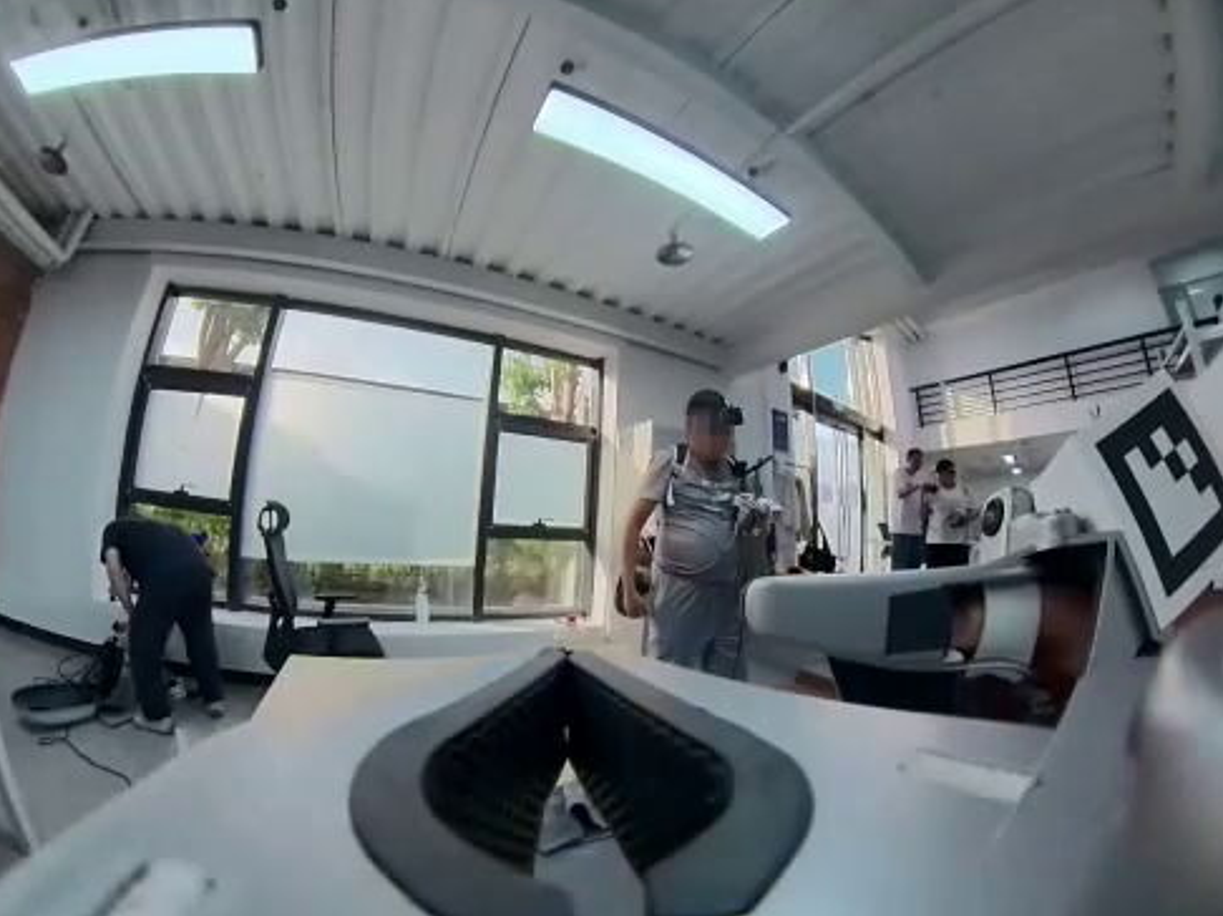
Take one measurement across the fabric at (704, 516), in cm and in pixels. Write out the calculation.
Real size ≈ 31.8 cm
Edges: (658, 518), (734, 515)
Size in the image = √((734 - 658)² + (518 - 515)²) = 76 px
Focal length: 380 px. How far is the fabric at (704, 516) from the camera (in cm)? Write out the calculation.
Distance = focal length · real size / size in the image = 380 · 31.8 / 76 = 159.0 cm
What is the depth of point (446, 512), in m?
2.640
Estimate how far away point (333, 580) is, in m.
2.294
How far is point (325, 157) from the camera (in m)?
1.438
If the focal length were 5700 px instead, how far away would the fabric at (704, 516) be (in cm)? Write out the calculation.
Distance = focal length · real size / size in the image = 5700 · 31.8 / 76 = 2385.0 cm
